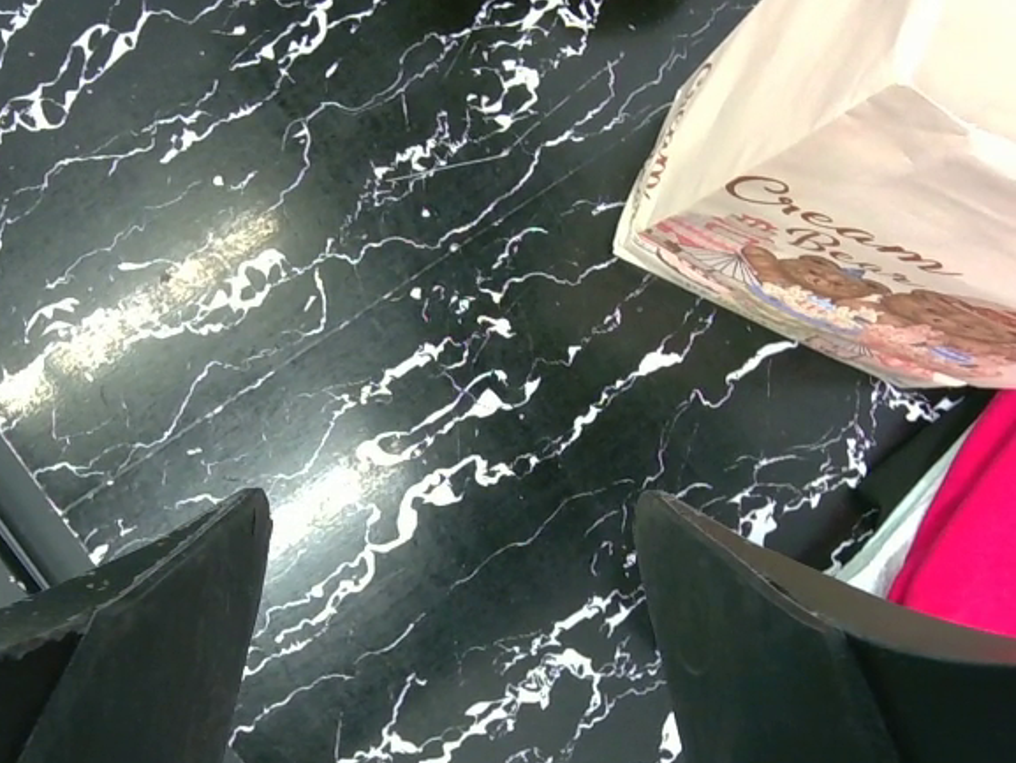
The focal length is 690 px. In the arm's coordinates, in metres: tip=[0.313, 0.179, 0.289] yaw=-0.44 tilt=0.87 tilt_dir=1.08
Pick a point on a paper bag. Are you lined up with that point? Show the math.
Paper bag: at (826, 187)
Spot straight below the gripper: (430, 446)
Offset right in the image ~ 0.128 m
Offset up in the image ~ 0.094 m
Image right, in the arm's axes = (cos(yaw), sin(yaw)) = (cos(-0.44), sin(-0.44)) = (0.905, -0.426)
Image up, in the arm's axes = (-sin(yaw), cos(yaw)) = (0.426, 0.905)
Move = offset right * image right + offset up * image up = 0.128 * (0.905, -0.426) + 0.094 * (0.426, 0.905) = (0.156, 0.031) m
New position = tip + move = (0.313, 0.179) + (0.156, 0.031) = (0.469, 0.210) m
Length of the move = sqrt(0.156**2 + 0.031**2) = 0.159 m
Lined up (within 0.02 m)? 0.159 >= 0.02, so no
